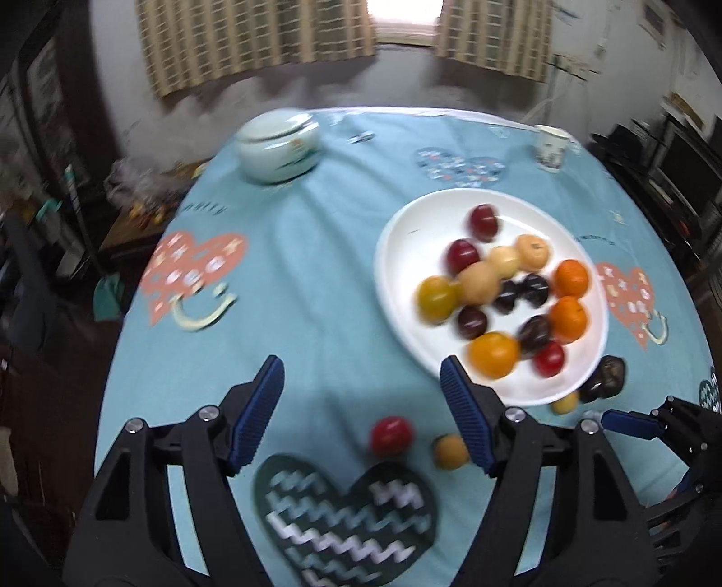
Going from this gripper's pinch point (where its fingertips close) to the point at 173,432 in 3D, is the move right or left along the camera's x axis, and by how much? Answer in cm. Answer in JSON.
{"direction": "left", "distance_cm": 6.0}

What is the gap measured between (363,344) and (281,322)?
0.252 feet

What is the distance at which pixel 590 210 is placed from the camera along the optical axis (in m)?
0.346

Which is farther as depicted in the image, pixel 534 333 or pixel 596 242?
pixel 596 242

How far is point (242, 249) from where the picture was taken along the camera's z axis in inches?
11.70

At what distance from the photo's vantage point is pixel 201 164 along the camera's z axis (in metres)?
0.981

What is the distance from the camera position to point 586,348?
0.200 meters

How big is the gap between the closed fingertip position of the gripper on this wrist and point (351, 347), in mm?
103

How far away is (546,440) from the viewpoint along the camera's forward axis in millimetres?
62

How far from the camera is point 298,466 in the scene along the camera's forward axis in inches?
6.81

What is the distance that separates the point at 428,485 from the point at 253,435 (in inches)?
6.22

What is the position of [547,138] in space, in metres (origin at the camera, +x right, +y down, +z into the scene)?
(0.342, -0.271, 0.369)

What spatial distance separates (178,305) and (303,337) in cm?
14.8

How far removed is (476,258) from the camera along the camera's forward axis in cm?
24.3

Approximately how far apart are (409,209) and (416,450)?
23.4 centimetres

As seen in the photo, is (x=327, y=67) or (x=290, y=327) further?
(x=327, y=67)

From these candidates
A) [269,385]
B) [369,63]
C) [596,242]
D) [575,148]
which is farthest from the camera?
[369,63]

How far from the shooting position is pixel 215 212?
13.19 inches

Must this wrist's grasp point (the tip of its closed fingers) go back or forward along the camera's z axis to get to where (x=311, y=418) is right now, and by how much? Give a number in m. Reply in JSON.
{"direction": "forward", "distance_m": 0.066}

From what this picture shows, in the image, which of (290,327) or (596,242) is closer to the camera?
(290,327)

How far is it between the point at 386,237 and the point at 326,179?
0.173m

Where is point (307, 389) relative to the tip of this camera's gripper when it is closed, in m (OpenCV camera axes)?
(-0.043, 0.049, 0.079)

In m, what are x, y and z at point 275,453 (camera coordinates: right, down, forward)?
(-0.066, 0.129, 0.179)

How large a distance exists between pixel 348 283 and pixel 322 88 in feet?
3.149

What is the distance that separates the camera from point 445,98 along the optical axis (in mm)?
881

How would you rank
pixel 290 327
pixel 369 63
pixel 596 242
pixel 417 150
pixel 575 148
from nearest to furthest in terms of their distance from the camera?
1. pixel 290 327
2. pixel 596 242
3. pixel 417 150
4. pixel 575 148
5. pixel 369 63

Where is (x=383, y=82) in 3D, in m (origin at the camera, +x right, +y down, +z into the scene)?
(0.084, -0.769, 0.843)
